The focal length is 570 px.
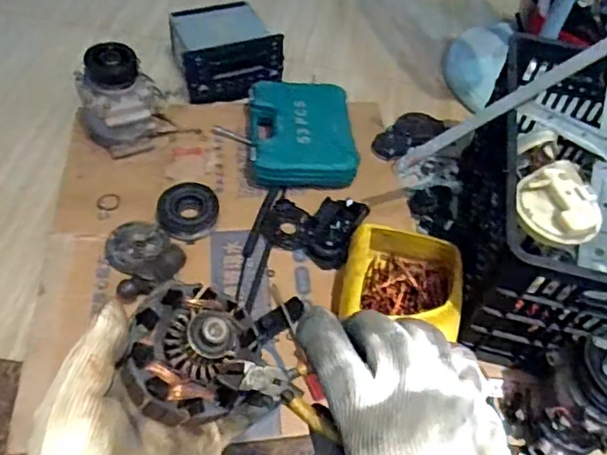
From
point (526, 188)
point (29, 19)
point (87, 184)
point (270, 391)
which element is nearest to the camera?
point (270, 391)

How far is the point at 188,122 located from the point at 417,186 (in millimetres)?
493

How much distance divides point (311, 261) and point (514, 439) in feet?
1.390

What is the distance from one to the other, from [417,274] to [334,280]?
14.2 cm

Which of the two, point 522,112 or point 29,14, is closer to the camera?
point 522,112

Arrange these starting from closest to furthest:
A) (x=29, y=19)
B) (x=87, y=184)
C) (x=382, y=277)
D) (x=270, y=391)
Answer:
(x=270, y=391)
(x=382, y=277)
(x=87, y=184)
(x=29, y=19)

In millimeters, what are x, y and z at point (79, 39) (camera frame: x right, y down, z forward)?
(-537, -452, 1385)

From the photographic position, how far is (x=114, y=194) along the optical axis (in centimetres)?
107.0

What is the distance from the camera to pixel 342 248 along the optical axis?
37.62 inches

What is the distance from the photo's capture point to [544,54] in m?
0.989

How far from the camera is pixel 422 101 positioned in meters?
1.273

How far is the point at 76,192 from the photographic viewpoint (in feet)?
3.456

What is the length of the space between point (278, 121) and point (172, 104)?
0.248 metres

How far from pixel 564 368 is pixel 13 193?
978 mm

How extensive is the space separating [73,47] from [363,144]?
0.731 m

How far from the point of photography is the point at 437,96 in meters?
1.279

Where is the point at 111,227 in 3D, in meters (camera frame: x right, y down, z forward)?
(-0.341, 0.001, 1.022)

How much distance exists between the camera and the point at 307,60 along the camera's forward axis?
139.5 cm

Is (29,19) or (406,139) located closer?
(406,139)

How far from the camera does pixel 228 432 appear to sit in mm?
342

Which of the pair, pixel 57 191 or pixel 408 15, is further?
pixel 408 15

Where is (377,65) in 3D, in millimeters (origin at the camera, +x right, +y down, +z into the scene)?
(178, -392, 1377)

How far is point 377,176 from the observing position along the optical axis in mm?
1132
